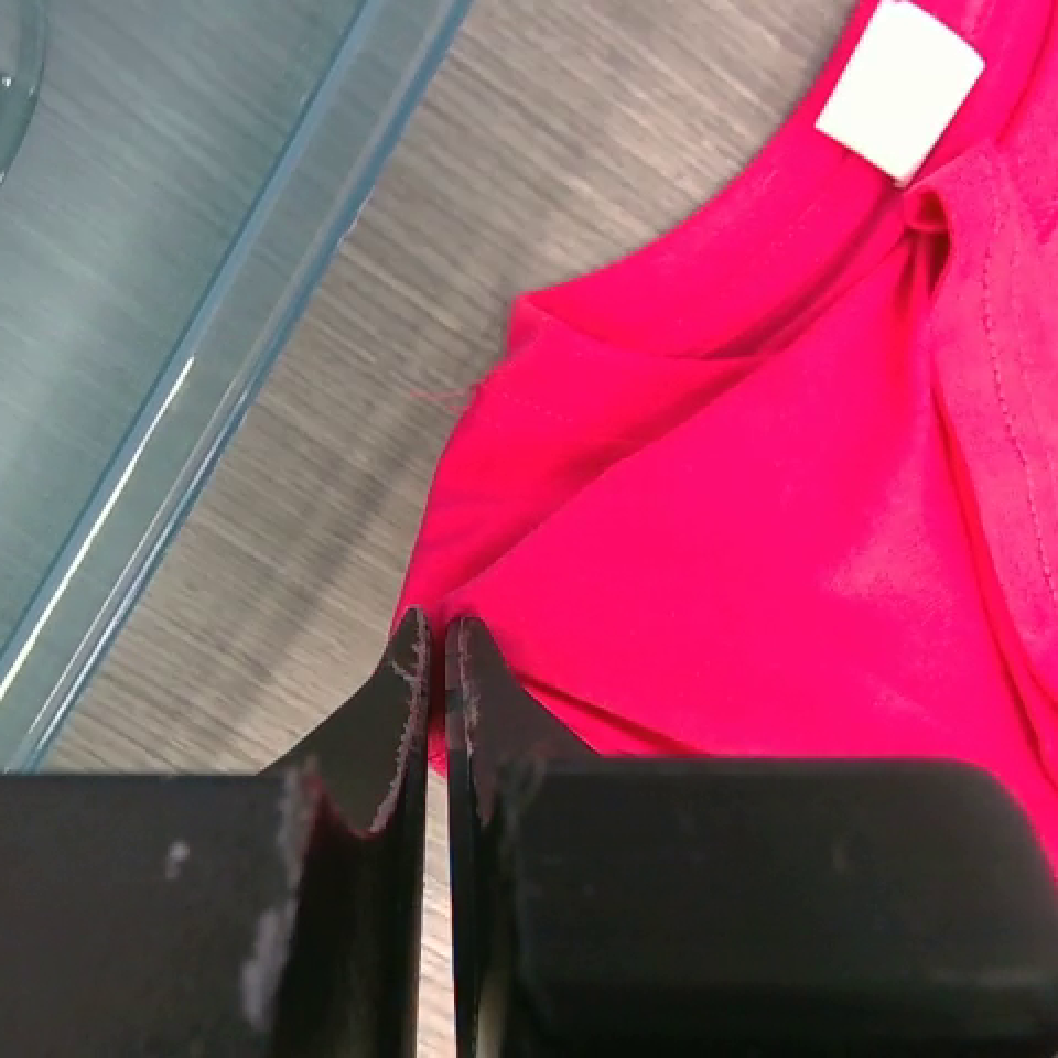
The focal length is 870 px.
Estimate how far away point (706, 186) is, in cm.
18.7
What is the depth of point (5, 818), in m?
0.033
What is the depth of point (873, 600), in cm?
19.1
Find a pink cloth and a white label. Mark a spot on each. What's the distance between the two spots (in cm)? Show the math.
Pink cloth: pixel (803, 483), depth ≈ 18.7 cm
White label: pixel (911, 71), depth ≈ 18.0 cm
Gap across the image ≈ 8.9 cm
Depth gap = 18.7 - 18.0 = 0.7 cm
Straight-line distance = √(gap across the image² + depth gap²) = √(8.9² + 0.7²) = 8.9 cm
